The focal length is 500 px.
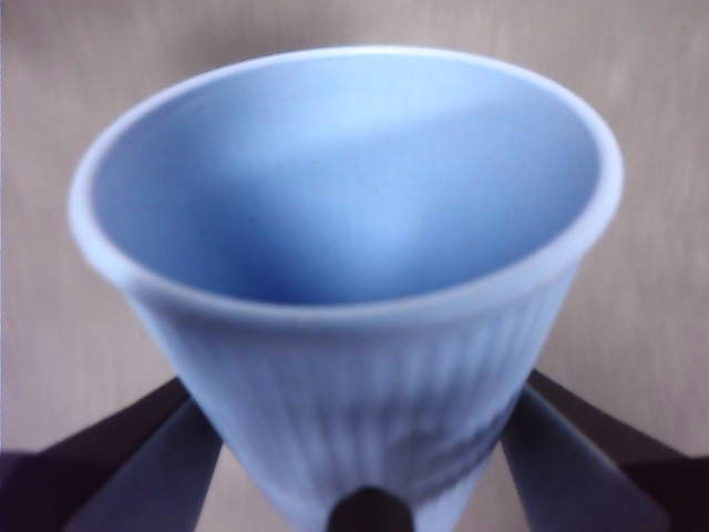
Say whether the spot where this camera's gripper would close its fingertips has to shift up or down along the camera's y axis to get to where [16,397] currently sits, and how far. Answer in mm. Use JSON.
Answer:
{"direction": "down", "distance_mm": 26}

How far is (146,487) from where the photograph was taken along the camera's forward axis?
0.293 feet

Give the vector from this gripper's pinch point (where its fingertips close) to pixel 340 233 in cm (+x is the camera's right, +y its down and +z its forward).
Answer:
(-0.6, -3.4, 0.0)

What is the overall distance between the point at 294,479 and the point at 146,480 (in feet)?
0.09

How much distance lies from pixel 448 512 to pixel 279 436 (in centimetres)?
5.1

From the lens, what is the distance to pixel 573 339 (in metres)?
0.24

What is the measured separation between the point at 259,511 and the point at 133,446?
0.400 feet

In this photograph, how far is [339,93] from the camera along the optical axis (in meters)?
0.12

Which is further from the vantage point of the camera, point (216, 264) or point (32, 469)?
point (216, 264)

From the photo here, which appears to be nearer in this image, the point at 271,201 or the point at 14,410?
the point at 271,201

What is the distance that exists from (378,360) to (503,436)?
0.242ft

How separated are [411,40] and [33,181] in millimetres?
216

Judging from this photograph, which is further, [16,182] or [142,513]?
[16,182]

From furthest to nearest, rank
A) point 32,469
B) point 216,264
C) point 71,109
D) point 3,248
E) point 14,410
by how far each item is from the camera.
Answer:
point 71,109 → point 3,248 → point 14,410 → point 216,264 → point 32,469

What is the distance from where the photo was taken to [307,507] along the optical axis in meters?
0.10

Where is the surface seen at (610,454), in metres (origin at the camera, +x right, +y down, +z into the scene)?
(0.046, 0.035, 0.093)

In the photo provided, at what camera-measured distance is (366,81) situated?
11.4cm

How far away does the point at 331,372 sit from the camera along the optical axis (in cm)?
6.1

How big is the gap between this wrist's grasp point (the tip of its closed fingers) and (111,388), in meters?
0.12

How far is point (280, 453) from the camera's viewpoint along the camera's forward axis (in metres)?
0.08

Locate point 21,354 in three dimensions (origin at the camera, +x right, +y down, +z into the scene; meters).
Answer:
(-0.137, 0.036, 0.201)

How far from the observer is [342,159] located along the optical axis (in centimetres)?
12.3

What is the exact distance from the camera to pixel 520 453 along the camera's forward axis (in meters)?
0.11

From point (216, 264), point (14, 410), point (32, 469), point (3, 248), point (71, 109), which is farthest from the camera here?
point (71, 109)

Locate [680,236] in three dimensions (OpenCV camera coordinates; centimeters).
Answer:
(17.4, -1.5, 27.5)

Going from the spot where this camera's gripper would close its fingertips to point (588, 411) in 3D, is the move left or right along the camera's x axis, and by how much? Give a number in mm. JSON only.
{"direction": "right", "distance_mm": 48}

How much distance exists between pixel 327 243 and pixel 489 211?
0.04 meters
